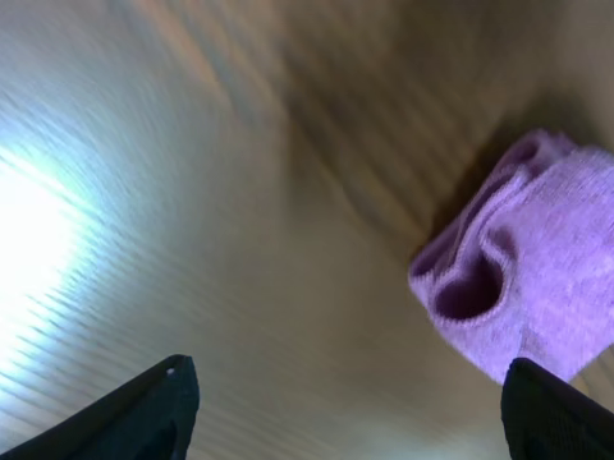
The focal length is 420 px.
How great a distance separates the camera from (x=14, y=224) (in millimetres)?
180

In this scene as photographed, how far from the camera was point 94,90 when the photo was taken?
16.9 centimetres

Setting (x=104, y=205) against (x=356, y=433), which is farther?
(x=356, y=433)

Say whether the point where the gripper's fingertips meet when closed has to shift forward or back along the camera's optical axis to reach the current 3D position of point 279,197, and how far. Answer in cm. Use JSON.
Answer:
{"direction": "forward", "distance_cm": 10.5}

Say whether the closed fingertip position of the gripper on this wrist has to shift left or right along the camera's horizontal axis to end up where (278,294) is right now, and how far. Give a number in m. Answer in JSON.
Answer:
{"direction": "left", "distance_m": 0.022}

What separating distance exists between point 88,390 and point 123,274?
0.065 metres

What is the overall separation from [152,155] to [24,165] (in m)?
0.047

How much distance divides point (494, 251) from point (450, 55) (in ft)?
0.315

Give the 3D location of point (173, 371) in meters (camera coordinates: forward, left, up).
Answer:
(0.087, 0.027, -0.029)

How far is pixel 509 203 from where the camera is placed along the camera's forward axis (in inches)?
7.32

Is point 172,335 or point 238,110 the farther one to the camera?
point 172,335

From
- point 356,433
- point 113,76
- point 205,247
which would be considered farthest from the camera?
point 356,433

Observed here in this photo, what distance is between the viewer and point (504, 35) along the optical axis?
0.642 feet

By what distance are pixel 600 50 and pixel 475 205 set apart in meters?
0.114

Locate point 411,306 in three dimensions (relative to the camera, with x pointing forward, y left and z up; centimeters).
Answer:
(23.8, -6.1, -4.4)

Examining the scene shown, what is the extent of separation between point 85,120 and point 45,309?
0.283 ft

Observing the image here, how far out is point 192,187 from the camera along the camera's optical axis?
190mm

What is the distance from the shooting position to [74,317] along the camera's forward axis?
0.198 metres

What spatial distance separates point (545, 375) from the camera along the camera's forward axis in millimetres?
77

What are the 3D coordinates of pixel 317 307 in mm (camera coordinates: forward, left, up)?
(225, -6, -42)

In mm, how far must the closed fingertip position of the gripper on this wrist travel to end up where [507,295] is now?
122

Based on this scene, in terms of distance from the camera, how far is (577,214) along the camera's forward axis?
17.8cm

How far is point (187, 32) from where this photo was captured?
16.9 centimetres

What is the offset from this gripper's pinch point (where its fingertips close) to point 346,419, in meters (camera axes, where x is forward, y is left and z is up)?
(0.162, -0.016, -0.085)

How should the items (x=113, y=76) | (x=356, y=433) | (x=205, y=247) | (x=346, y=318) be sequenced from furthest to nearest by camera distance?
(x=356, y=433), (x=346, y=318), (x=205, y=247), (x=113, y=76)

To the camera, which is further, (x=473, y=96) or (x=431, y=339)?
(x=431, y=339)

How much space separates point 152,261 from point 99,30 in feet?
0.316
